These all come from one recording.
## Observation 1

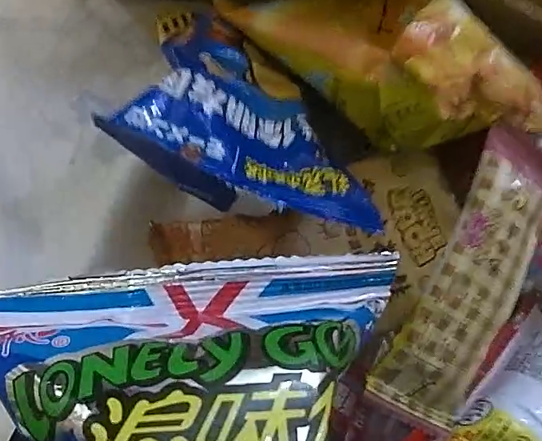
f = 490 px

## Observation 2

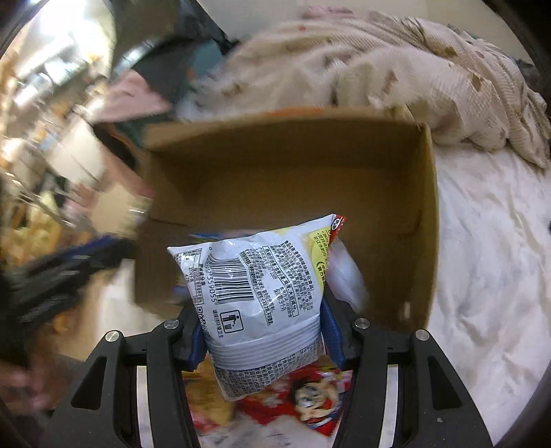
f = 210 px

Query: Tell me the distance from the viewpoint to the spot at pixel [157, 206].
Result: Around 23.1 centimeters.
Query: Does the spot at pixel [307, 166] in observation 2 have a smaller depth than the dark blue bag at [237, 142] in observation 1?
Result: No.
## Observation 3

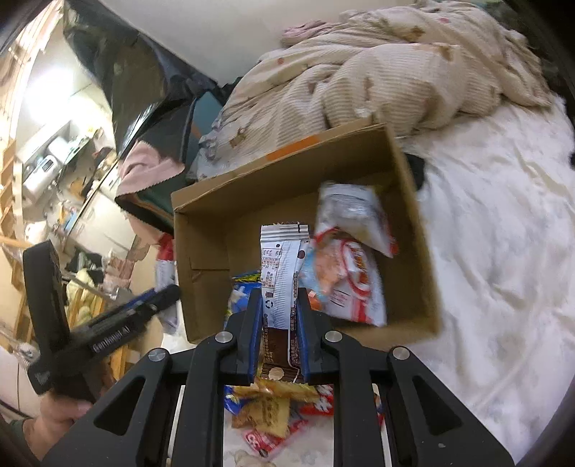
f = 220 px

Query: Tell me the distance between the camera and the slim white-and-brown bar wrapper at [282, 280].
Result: Around 12.1 centimeters.
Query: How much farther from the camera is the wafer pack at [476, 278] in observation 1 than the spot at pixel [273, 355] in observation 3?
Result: 3.6 centimeters.
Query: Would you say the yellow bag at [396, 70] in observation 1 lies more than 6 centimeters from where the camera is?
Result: Yes.
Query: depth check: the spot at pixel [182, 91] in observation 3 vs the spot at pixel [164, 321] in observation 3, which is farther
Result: The spot at pixel [182, 91] in observation 3.
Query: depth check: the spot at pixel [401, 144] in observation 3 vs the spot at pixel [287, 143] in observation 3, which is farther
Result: The spot at pixel [287, 143] in observation 3.
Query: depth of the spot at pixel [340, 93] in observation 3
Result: Around 34.2 centimeters.
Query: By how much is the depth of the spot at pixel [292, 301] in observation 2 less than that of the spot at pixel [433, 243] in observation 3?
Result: 13.7 centimeters.
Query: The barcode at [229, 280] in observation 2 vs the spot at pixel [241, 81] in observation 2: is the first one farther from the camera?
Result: No.
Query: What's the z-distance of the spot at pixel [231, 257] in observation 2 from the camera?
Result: Around 9.3 centimeters.
